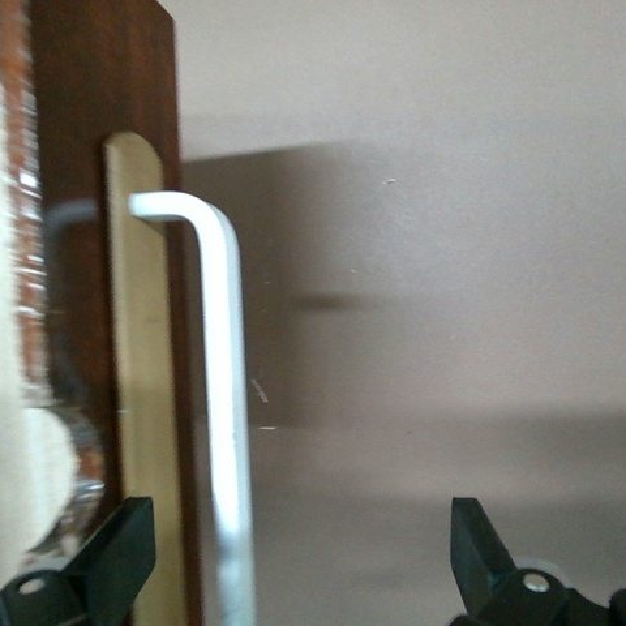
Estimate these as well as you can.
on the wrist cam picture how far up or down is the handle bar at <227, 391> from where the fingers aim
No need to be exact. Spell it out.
forty millimetres up

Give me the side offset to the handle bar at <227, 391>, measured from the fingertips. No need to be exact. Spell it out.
twenty-three millimetres left

